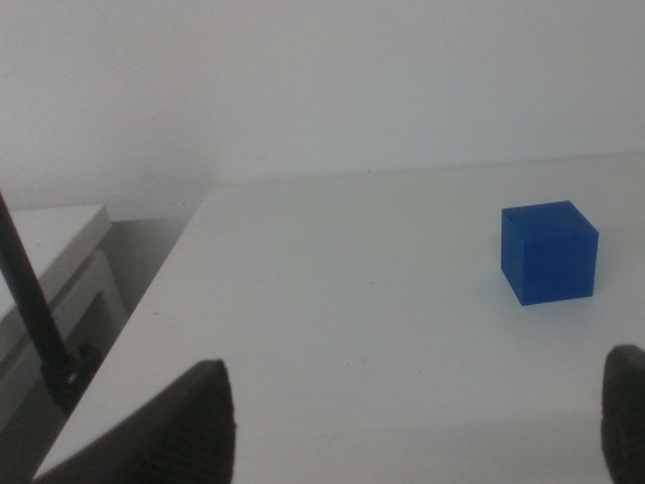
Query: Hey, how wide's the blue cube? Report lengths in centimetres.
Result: 6.9
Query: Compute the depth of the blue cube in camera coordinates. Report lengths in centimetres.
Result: 39.6
